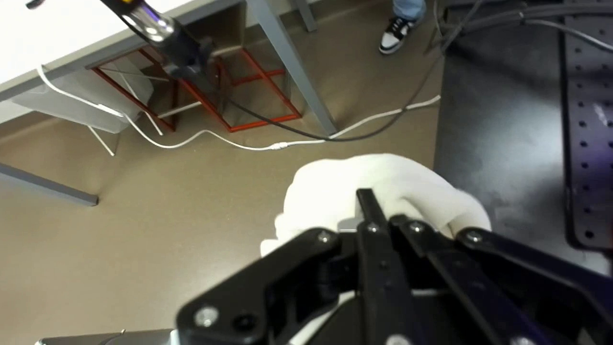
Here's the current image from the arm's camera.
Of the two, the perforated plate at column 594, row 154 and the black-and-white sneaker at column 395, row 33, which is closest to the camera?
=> perforated plate
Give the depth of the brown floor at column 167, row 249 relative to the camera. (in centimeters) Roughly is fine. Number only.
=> 178
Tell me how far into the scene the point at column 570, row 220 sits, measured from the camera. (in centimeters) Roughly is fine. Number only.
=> 37
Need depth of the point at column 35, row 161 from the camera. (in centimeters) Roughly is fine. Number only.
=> 240
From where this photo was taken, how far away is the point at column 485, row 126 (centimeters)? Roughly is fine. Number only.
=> 44
